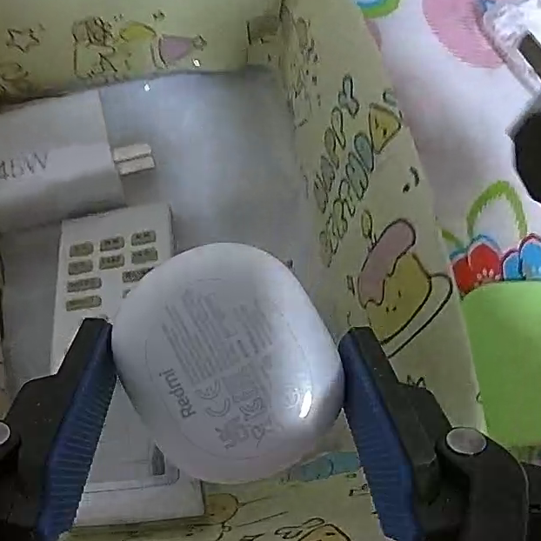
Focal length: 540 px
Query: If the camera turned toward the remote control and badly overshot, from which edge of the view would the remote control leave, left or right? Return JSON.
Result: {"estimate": "right"}
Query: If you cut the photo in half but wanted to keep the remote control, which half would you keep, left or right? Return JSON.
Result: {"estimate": "left"}
